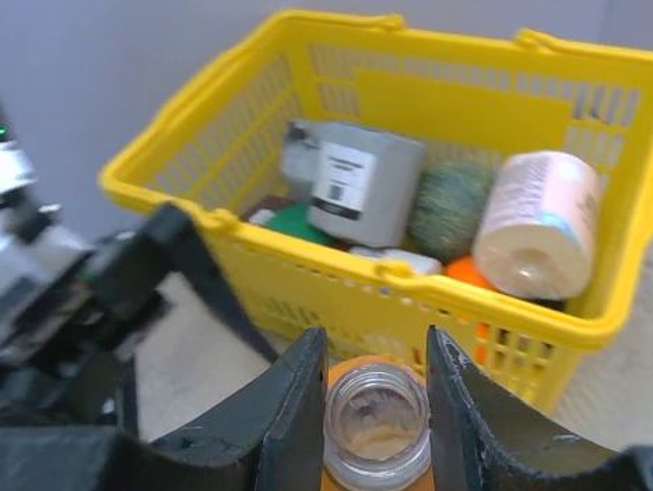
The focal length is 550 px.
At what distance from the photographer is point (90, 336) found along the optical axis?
0.31 metres

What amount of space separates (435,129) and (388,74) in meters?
0.08

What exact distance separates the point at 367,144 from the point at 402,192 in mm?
59

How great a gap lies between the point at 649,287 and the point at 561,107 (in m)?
0.23

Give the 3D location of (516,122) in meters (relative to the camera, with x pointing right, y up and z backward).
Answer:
(0.204, 0.132, -0.579)

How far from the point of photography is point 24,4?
57.5 centimetres

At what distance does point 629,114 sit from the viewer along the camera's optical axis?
51.0 cm

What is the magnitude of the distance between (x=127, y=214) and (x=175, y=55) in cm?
23.9

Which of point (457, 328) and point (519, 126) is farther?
point (519, 126)

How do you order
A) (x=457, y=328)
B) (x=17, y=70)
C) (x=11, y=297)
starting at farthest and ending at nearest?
(x=17, y=70)
(x=457, y=328)
(x=11, y=297)

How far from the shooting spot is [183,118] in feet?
1.83

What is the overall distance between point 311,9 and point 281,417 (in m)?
0.63

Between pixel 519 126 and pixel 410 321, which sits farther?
pixel 519 126

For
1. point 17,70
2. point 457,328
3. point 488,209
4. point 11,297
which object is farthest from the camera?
point 17,70

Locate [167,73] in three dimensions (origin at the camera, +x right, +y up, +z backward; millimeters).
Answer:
(-179, 195, -654)

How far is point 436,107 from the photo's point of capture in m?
0.62

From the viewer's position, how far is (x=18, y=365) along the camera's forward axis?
0.28 meters

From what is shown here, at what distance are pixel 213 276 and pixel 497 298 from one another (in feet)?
0.56

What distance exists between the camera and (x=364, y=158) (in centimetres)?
54.4

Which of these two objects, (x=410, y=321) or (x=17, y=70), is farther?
(x=17, y=70)

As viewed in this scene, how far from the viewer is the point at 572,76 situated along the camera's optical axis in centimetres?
51.4

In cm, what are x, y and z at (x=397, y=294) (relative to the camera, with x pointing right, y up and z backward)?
(5.3, -3.6, -40.5)

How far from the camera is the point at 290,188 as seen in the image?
0.67 metres
